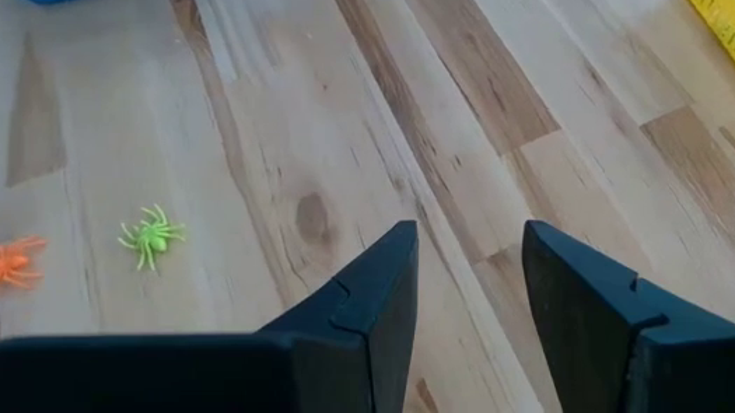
Question: Compared to the orange spider at pixel 7,256, is the light green spider at pixel 150,237 more to the left or to the right in this photo?
Answer: right

Question: Does forward motion of 8 centimeters put the gripper's fingertips on the near side of the point level with the orange spider at pixel 7,256?
Answer: Yes

